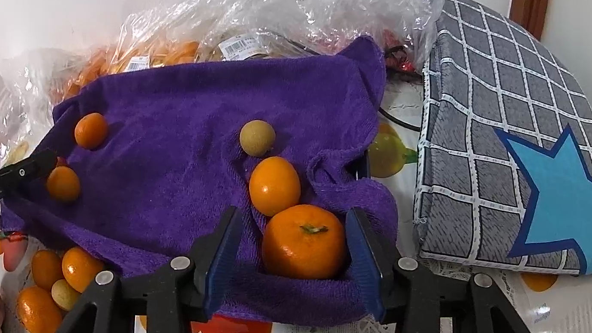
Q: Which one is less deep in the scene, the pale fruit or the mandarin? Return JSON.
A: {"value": "mandarin"}
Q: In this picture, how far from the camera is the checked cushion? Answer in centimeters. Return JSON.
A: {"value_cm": 16.7}
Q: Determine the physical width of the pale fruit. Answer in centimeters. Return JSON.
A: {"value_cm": 2.6}
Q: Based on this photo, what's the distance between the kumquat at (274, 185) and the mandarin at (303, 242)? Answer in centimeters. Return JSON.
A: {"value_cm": 4.5}
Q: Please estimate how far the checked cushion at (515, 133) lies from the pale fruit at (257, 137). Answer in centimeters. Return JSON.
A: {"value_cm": 21.8}
